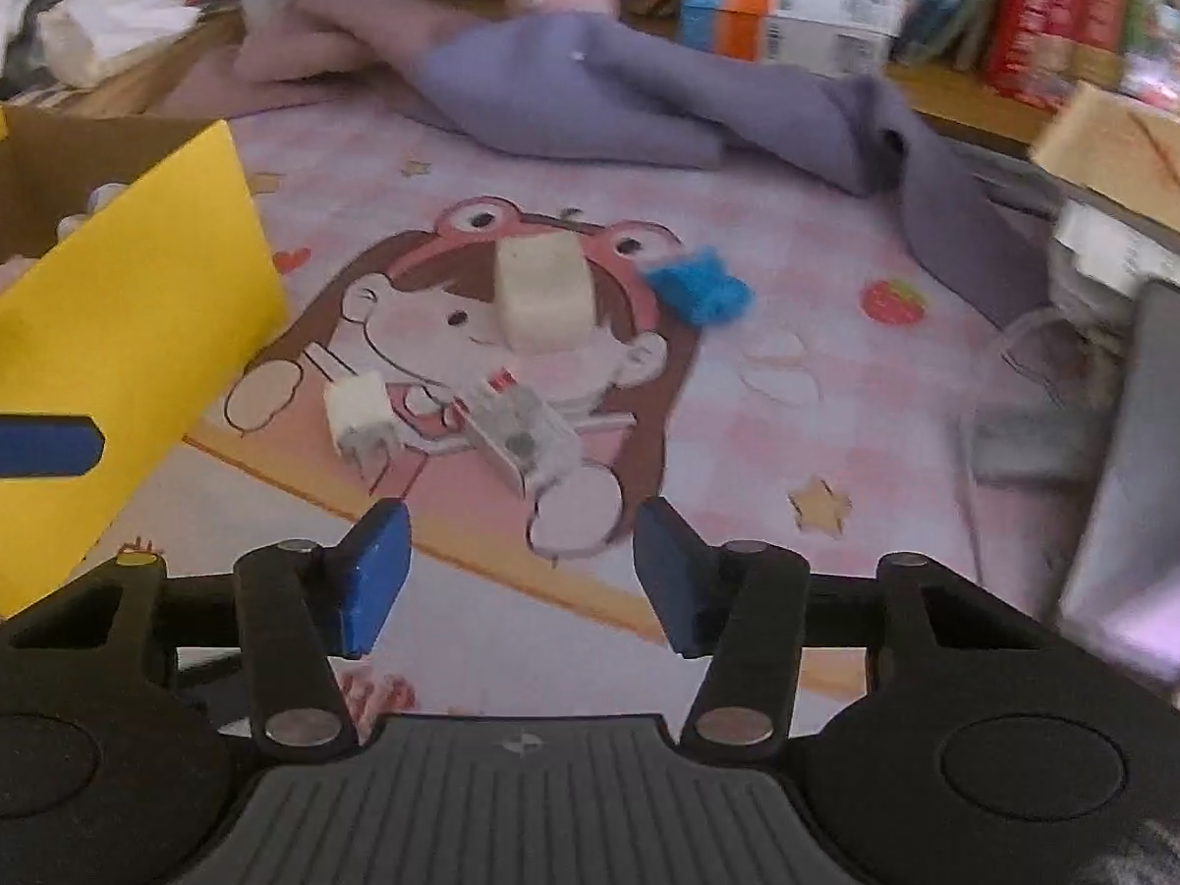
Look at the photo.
Judged by distance to the camera, the small white-and-red box at (519,438) versus the purple cloth at (642,99) is closer.
Horizontal move in the image needed to bring the yellow cardboard box at (121,335) to the small white-and-red box at (519,438): right.
the purple cloth at (642,99) is the destination; in depth from the camera, the white plug adapter goes farther
